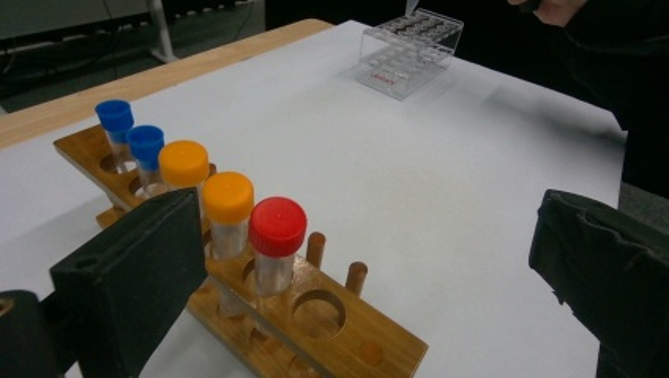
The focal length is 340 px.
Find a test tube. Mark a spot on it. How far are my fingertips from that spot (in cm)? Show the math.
Where the fingertips would meet: pixel (363, 212), depth ~ 11.4 cm
Test tube: pixel (112, 109), depth ~ 17.8 cm
Forward = object depth - fingertip depth = 17.8 - 11.4 = 6.4 cm
Right of the fingertips ~ -12.6 cm
Down from the fingertips ~ -5.0 cm
Straight-line distance = sqrt(forward**2 + right**2 + down**2) = sqrt(6.4**2 + (-12.6)**2 + (-5.0)**2) = 15.0 cm
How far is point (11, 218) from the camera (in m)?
0.268
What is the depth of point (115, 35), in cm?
189.7
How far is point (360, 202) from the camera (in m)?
0.320
